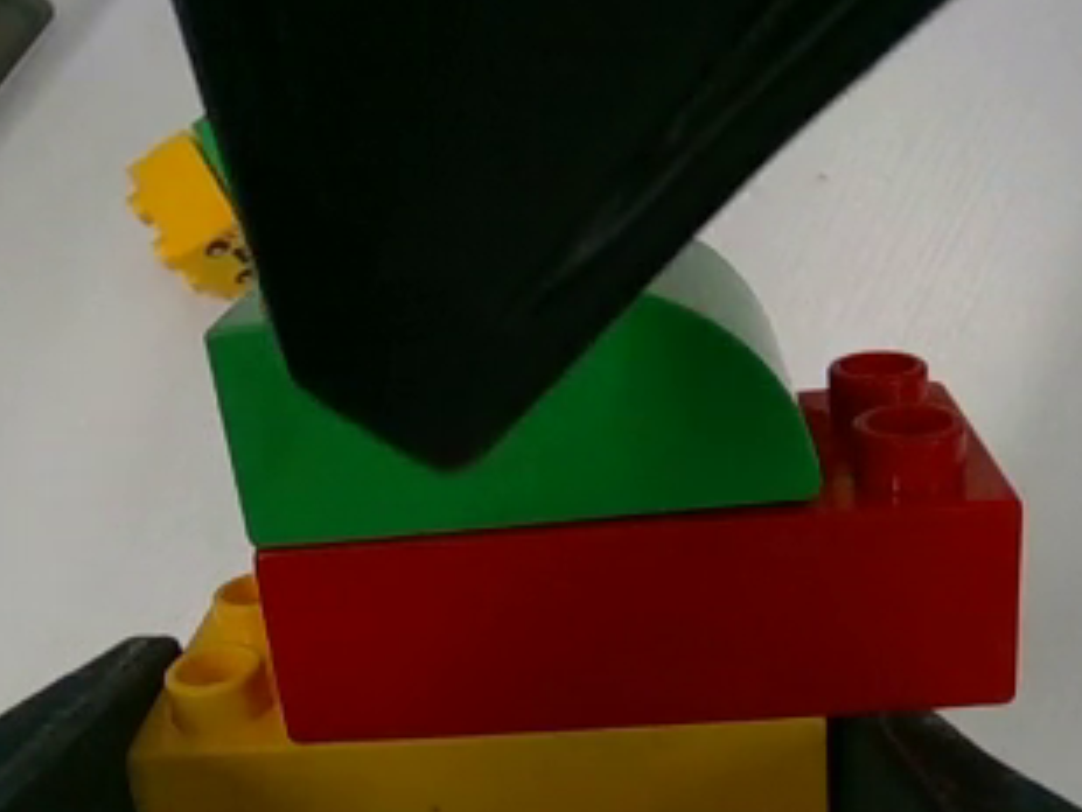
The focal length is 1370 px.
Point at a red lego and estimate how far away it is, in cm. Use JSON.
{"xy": [870, 596], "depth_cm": 11.1}
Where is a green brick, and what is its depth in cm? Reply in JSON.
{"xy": [674, 414], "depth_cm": 10.6}
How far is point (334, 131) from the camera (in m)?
0.064
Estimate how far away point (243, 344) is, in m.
0.107
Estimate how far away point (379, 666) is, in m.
0.117
